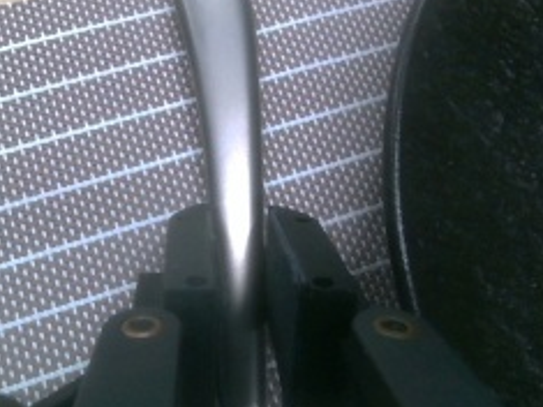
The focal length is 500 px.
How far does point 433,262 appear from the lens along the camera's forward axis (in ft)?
0.328

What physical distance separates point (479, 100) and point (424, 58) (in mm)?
16

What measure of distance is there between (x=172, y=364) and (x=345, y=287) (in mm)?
29

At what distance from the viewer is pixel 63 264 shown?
10.3cm

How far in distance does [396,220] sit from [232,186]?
0.031 m

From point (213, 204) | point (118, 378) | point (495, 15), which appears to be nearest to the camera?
point (118, 378)

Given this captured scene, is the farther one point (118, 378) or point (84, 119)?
point (84, 119)

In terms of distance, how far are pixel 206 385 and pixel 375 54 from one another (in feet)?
0.306

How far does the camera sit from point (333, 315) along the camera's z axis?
0.077 m

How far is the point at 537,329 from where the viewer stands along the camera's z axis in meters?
0.105

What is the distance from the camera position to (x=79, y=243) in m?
0.105

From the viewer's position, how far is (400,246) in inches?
3.84

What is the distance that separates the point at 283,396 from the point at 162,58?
81 millimetres

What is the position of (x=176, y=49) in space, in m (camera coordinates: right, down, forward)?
(-0.023, -0.037, 0.121)

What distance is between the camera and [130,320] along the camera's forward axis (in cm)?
7.0

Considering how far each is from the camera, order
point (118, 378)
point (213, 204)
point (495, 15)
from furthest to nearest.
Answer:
point (495, 15) > point (213, 204) > point (118, 378)

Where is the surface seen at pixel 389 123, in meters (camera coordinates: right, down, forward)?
(0.022, -0.015, 0.102)

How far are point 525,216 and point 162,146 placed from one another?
0.078 metres

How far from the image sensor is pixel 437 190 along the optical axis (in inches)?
4.10

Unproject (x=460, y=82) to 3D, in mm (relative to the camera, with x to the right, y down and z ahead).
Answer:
(38, -25, 112)

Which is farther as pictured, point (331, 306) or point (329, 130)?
point (329, 130)

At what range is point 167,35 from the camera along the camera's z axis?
0.121 metres

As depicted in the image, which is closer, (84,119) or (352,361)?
(352,361)
